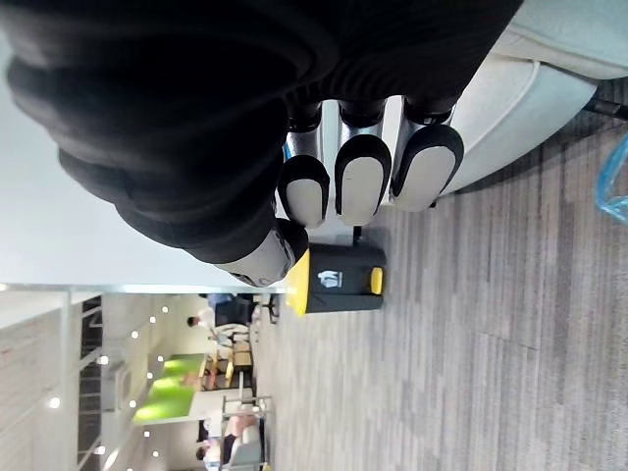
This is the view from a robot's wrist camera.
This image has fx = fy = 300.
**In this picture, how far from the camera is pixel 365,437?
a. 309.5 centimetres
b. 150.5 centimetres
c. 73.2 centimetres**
b.

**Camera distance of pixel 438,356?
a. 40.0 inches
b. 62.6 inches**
a.

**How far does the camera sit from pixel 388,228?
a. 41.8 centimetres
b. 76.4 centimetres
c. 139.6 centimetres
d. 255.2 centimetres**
c.

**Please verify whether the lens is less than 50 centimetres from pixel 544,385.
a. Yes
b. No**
b.

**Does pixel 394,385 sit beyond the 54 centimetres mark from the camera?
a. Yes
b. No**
a.

